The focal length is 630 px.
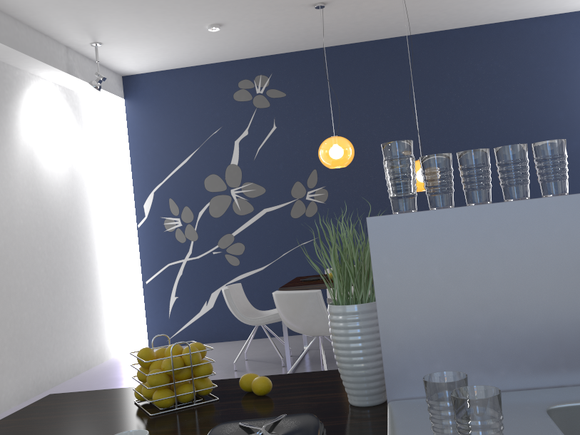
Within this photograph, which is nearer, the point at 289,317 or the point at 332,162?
the point at 289,317

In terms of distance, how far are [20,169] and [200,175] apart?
231cm

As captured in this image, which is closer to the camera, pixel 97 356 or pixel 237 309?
pixel 237 309

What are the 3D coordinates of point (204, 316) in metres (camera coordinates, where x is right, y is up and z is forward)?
(-1.07, -1.23, 8.01)

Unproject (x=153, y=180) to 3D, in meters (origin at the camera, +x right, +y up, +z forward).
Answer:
(-1.73, 0.47, 8.12)

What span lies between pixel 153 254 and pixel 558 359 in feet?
23.6

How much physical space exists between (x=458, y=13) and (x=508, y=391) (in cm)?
640

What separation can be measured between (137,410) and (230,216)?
20.5ft

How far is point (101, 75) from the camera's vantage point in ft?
22.2

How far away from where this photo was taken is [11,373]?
5.79 m

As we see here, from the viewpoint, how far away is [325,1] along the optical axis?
617cm

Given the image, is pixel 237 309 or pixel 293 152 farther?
pixel 293 152

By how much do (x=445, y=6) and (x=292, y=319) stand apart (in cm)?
383

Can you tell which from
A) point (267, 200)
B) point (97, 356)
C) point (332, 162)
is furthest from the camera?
point (267, 200)

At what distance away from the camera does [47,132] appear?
268 inches

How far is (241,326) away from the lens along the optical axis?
26.0ft

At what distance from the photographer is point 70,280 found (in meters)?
6.97

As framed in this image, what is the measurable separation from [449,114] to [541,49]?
4.34 ft

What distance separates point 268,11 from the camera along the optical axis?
6322 millimetres

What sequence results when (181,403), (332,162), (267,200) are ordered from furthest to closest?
1. (267,200)
2. (332,162)
3. (181,403)

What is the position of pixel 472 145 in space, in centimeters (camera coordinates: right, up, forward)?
(219, 87, 750)

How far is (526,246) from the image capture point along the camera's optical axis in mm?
1304

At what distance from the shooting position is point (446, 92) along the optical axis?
7545mm
